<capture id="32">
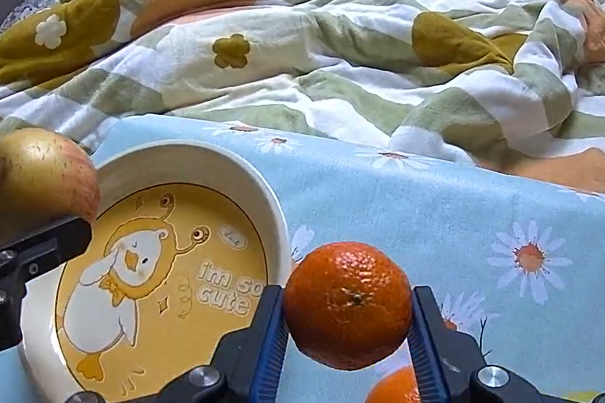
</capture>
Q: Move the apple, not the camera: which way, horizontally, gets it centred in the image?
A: right
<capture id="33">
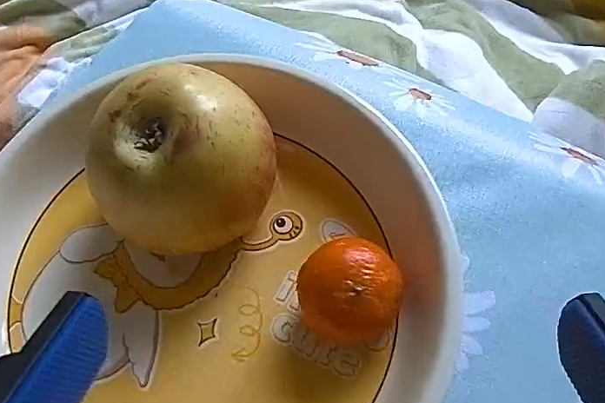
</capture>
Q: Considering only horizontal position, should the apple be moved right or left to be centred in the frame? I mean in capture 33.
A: right
